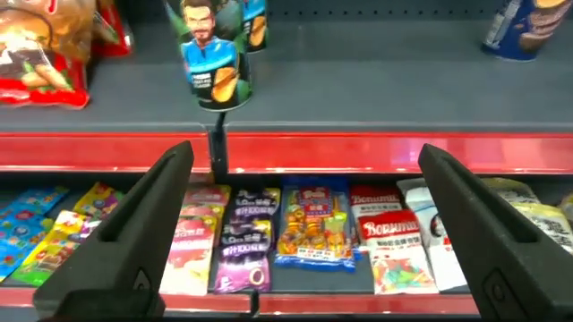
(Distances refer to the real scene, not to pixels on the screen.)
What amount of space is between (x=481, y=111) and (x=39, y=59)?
1.523 ft

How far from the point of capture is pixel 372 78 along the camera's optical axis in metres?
0.353

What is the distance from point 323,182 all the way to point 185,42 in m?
0.519

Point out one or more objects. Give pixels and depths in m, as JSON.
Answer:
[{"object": "snack packets", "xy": [393, 241], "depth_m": 0.613}]

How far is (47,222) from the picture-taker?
0.698m

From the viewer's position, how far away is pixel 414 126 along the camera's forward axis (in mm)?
281

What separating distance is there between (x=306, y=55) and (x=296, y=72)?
5.3cm

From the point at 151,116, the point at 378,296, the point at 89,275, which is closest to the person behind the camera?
the point at 89,275

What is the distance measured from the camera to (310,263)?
23.36 inches

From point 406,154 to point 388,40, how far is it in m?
0.233

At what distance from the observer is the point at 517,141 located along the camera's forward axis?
0.277 m

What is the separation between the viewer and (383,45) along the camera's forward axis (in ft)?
1.381

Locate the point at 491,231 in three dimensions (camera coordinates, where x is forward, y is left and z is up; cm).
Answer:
(8.1, -5.7, -1.8)

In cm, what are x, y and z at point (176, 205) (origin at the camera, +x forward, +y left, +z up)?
(10.8, 4.0, -1.4)

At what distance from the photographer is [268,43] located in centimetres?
43.4

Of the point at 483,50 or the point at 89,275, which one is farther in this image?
the point at 483,50

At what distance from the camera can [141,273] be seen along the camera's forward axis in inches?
3.10

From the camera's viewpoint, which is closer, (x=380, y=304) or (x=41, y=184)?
(x=380, y=304)
